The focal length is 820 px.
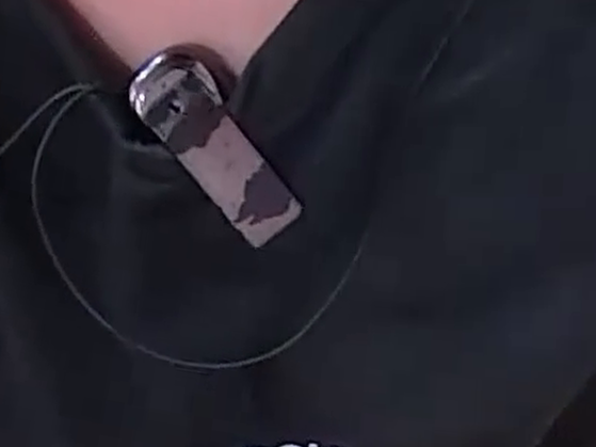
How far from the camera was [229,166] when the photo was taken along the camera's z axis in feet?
0.685

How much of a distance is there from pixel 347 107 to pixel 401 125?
0.014 meters

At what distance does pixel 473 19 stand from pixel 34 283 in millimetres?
164

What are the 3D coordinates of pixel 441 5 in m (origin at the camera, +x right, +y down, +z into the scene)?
(0.031, -0.048, 0.184)

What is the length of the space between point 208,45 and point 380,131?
52mm

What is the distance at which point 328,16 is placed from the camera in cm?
19.3

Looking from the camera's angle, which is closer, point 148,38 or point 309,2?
point 309,2

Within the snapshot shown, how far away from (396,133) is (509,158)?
27 mm

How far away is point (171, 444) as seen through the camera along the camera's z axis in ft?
0.961

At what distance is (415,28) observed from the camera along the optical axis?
187 mm

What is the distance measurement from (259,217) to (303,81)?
0.037 metres

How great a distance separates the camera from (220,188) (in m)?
0.210

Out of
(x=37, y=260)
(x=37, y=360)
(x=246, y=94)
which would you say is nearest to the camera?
(x=246, y=94)

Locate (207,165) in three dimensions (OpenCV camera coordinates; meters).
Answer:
(-0.023, -0.015, 0.208)

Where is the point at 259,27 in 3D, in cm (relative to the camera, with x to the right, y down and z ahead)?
(-1.0, -4.9, 20.7)

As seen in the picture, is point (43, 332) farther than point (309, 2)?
Yes

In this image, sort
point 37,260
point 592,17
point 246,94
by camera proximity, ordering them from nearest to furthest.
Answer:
point 592,17, point 246,94, point 37,260

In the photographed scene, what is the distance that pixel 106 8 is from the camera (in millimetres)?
218

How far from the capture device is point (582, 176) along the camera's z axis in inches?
7.89

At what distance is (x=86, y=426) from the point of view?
299mm

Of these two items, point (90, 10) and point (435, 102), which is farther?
point (90, 10)

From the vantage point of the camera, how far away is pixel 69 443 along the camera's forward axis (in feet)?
1.019
